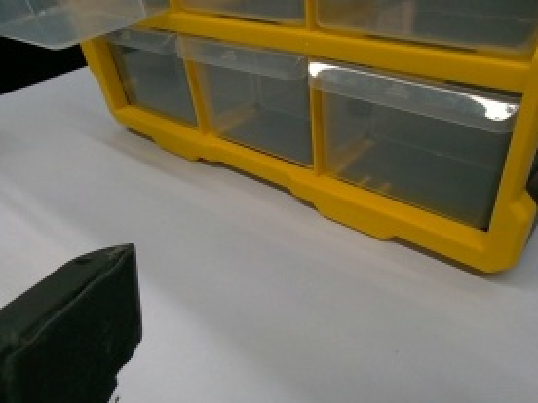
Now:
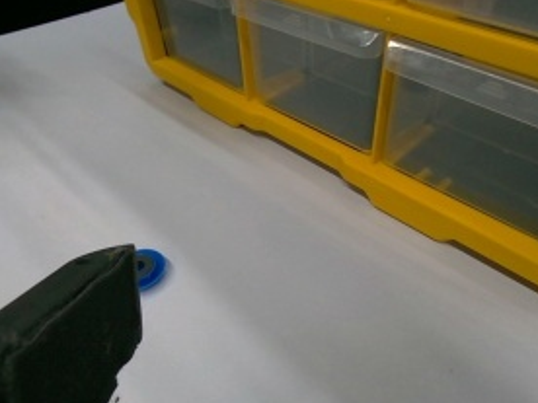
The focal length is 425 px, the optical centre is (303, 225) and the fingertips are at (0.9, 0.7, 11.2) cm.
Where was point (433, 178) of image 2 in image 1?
[373, 183]
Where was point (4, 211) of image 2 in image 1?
out of view
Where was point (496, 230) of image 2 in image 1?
[430, 222]
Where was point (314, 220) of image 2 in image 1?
[268, 234]
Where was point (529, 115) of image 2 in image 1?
[429, 109]
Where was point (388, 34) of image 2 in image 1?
[309, 56]
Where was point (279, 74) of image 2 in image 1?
[231, 110]
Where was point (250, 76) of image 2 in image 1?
[202, 113]
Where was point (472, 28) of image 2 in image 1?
[376, 42]
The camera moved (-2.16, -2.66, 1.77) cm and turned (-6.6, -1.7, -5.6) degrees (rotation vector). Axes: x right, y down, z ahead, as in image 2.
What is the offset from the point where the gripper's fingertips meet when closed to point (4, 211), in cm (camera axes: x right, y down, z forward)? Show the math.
Same point in image 1: out of view, so can't triangulate
Depth ≈ 28.2 cm
Right of the camera ≈ -20.0 cm
Down from the camera ≈ -1.0 cm
From the fingertips = (right, down, depth) - fingertips = (-20.0, -1.0, 28.2) - (0.9, 0.7, 11.2) = (-20.9, -1.7, 17.0) cm
Between the fingers? no
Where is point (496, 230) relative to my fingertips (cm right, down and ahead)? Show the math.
Same point in image 1: (430, 222)
Lens distortion: small
Corrected for the turn = (430, 222) rotated by (6.6, 1.7, 5.6) degrees = (447, 186)
Disparity in x = 447 - 496 = -49 px
Pixels from centre = 447 - 303 = 144 px
Depth = (focal length · move right - pixels from centre · move ahead) / disparity = (425 · (-2.16) - 144 · 1.77) / (-49) = (-918 - 254.88) / (-49) = -1172.88 / (-49) = 23.9 cm
Right of the camera = (x - centre x) · depth / focal length = (496 - 303) · 23.9 / 425 = 10.9 cm
Down from the camera = (y - centre y) · depth / focal length = (230 - 225) · 23.9 / 425 = 0.3 cm
From the fingertips = (right, down, depth) - fingertips = (10.9, 0.3, 23.9) - (0.9, 0.7, 11.2) = (10.0, -0.4, 12.7) cm
Between the fingers? no
